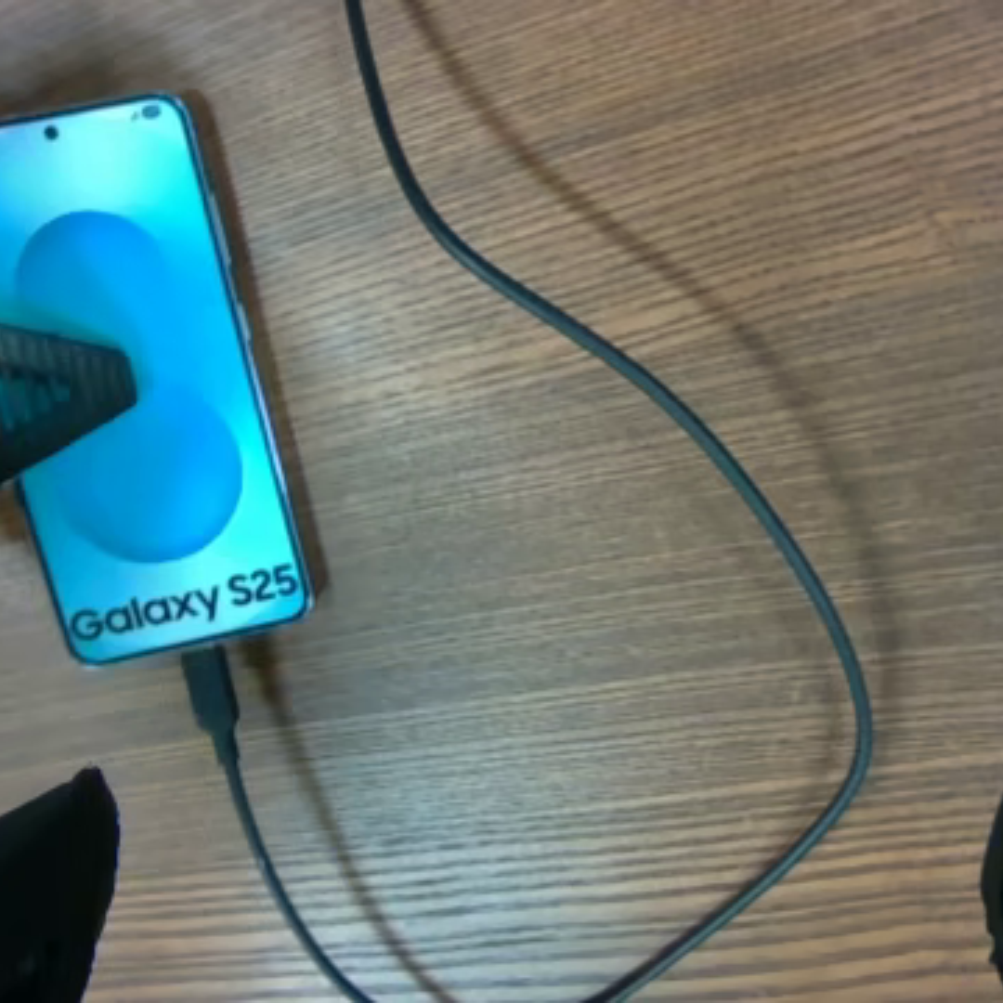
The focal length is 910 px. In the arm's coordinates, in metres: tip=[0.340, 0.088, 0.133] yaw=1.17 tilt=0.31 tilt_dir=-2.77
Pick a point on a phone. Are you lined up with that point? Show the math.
Phone: pixel (68, 193)
Where the gripper would land: (678, 523)
Offset right in the image ≈ -0.167 m
Offset up in the image ≈ 0.084 m
Image right, in the arm's axes = (cos(yaw), sin(yaw)) = (cos(1.17), sin(1.17)) = (0.390, 0.921)
Image up, in the arm's axes = (-sin(yaw), cos(yaw)) = (-0.921, 0.390)
Move = offset right × image right + offset up × image up = -0.167 × (0.390, 0.921) + 0.084 × (-0.921, 0.390) = (-0.142, -0.121) m
Goal = tip + move = (0.340, 0.088) + (-0.142, -0.121) = (0.198, -0.033) m
Length of the move = √((-0.142)² + (-0.121)²) = 0.187 m
Lined up (within 0.02 m)? 0.187 ≥ 0.02, so no
